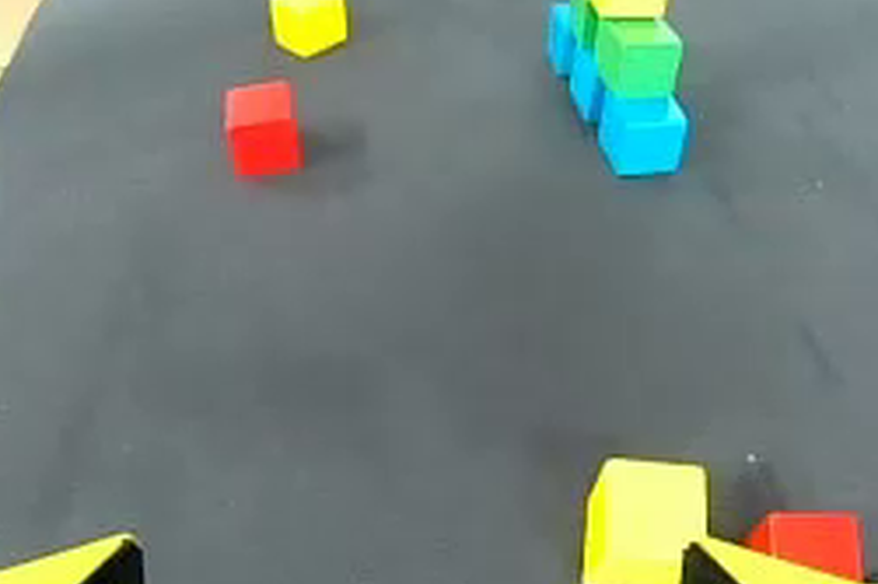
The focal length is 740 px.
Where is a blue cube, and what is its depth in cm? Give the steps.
Position in the image: (645, 131)
Endpoints: (599, 136), (687, 136)
Size in the image = 687 − 599 = 88 px
Real size ≈ 4.0 cm
Distance from the camera = focal length × real size ÷ size in the image = 740 × 4.0 ÷ 88 = 33.6 cm
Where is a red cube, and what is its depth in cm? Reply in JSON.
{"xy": [257, 113], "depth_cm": 31.4}
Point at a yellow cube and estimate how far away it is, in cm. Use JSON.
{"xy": [645, 505], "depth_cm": 19.3}
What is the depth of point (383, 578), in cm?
21.0
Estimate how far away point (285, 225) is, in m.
0.309
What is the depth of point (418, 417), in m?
0.248
